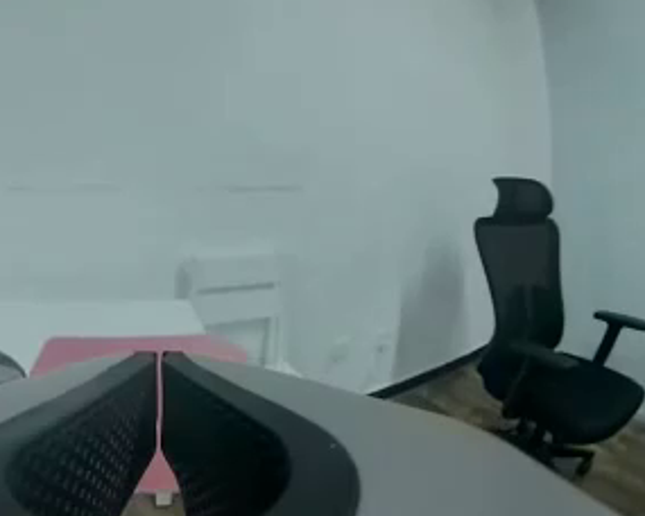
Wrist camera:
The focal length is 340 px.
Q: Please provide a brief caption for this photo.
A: A sparsely furnished room with pale walls
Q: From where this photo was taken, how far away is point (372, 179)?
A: Approximately 1.53 metres.
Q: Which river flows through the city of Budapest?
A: The Danube
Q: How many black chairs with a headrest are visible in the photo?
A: One
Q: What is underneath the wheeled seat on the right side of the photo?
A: A brown wood-patterned floor is underneath the wheeled seat.
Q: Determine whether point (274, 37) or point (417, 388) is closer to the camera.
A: Point (274, 37).
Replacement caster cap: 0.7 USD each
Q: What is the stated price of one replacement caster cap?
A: 0.7 USD
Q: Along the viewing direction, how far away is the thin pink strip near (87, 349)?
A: Approximately 0.58 metres.
